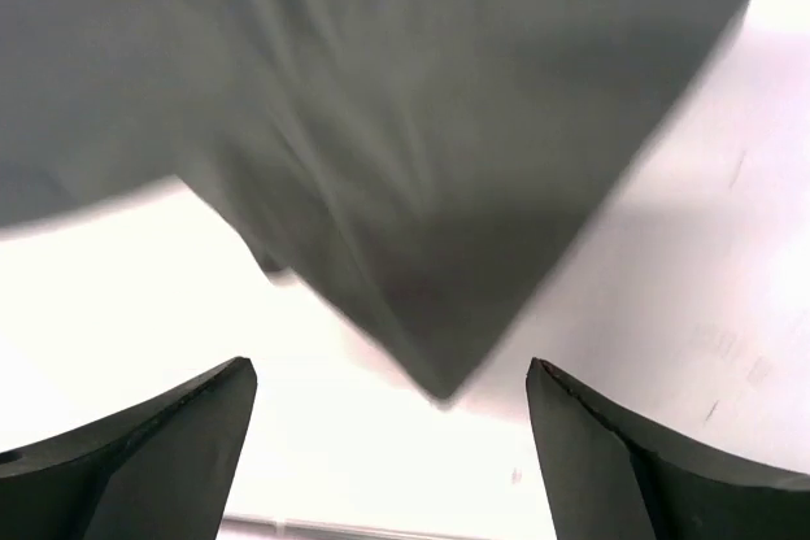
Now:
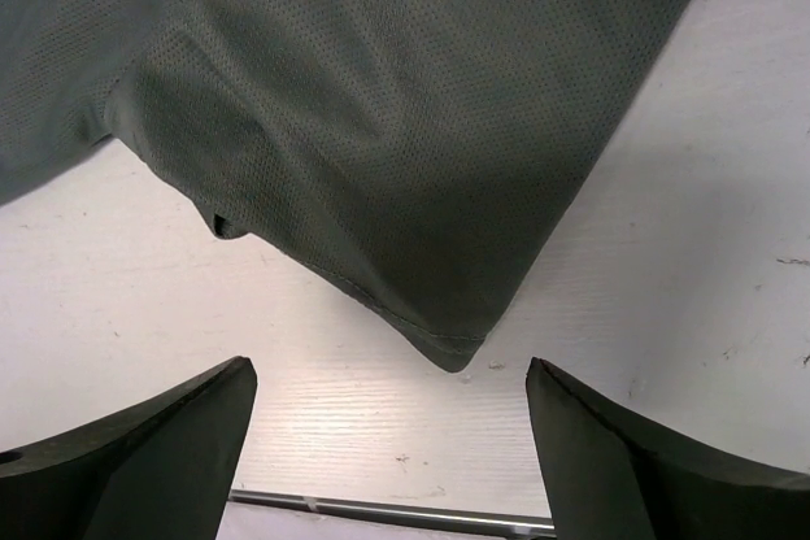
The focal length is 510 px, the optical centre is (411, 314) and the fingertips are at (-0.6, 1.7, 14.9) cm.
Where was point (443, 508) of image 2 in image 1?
[407, 530]
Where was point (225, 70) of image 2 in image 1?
[301, 154]
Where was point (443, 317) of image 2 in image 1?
[435, 350]
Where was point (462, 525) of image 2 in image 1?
out of view
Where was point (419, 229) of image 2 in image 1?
[430, 276]
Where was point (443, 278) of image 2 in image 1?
[440, 318]
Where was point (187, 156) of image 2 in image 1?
[254, 215]
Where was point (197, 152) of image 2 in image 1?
[263, 212]
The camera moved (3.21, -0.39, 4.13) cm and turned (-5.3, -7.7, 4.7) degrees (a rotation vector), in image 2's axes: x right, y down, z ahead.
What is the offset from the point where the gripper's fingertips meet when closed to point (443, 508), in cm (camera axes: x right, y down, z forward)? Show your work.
Match in image 1: (407, 530)
Lens distortion: small
Corrected for the turn = (407, 530) rotated by (5.3, 7.7, -4.7) degrees = (490, 475)
Disparity in x = 490 − 443 = 47 px
Pixels from centre = 490 − 411 = 79 px
Depth = (focal length × move right − pixels from centre × move ahead) ÷ disparity = (510 × 3.21 − 79 × 4.13) ÷ 47 = (1637.1 − 326.27) ÷ 47 = 1310.83 ÷ 47 = 27.9 cm
Right of the camera = (x − centre x) × depth ÷ focal length = (443 − 411) × 27.9 ÷ 510 = 1.8 cm
Down from the camera = (y − centre y) × depth ÷ focal length = (508 − 314) × 27.9 ÷ 510 = 10.6 cm
Offset = (right, down, depth) − fingertips = (1.8, 10.6, 27.9) − (-0.6, 1.7, 14.9) = (2.4, 8.9, 13.0) cm
Is that point where the fingertips would close? no
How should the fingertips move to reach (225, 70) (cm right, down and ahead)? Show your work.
Match in image 1: (301, 154)
Lens distortion: small
Corrected for the turn = (301, 154) rotated by (5.3, 7.7, -4.7) degrees = (354, 112)
Disparity in x = 354 − 225 = 129 px
Pixels from centre = 354 − 411 = -57 px
Depth = (focal length × move right − pixels from centre × move ahead) ÷ disparity = (510 × 3.21 − (-57) × 4.13) ÷ 129 = (1637.1 − (-235.41)) ÷ 129 = 1872.51 ÷ 129 = 14.5 cm
Right of the camera = (x − centre x) × depth ÷ focal length = (225 − 411) × 14.5 ÷ 510 = -5.3 cm
Down from the camera = (y − centre y) × depth ÷ focal length = (70 − 314) × 14.5 ÷ 510 = -6.9 cm
Offset = (right, down, depth) − fingertips = (-5.3, -6.9, 14.5) − (-0.6, 1.7, 14.9) = (-4.7, -8.6, -0.4) cm
Is that point where the fingertips would close? no
